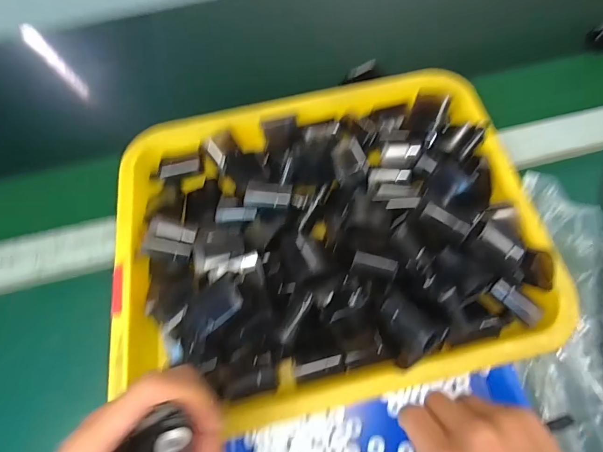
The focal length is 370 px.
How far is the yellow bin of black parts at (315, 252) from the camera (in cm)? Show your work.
Endpoints: (107, 394), (567, 270)
True span ≈ 45.4 cm
Apparent span = √((567 - 107)² + (394 - 270)²) = 476 px
Depth = focal length · true span / apparent span = 370 · 45.4 / 476 = 35.3 cm
